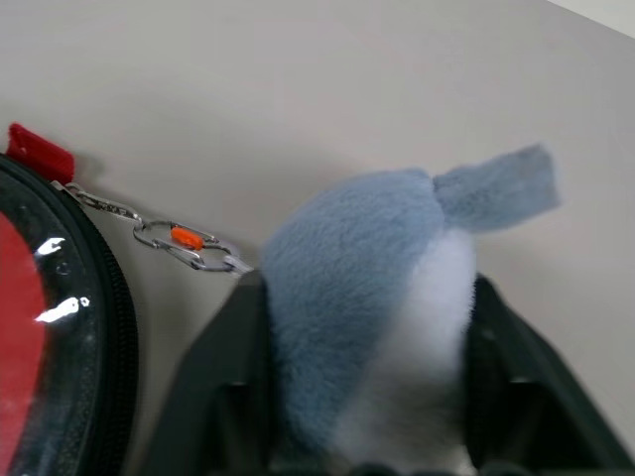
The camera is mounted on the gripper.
the small orange-marked clasp at pixel x=186, y=241 range from camera	13 centimeters.
pixel x=381, y=261 range from camera	7 centimeters.
pixel x=451, y=352 range from camera	7 centimeters.
pixel x=263, y=279 range from camera	8 centimeters.
pixel x=71, y=361 range from camera	10 centimeters.
pixel x=60, y=405 range from camera	10 centimeters.
camera depth of pixel x=412, y=260	7 centimeters.
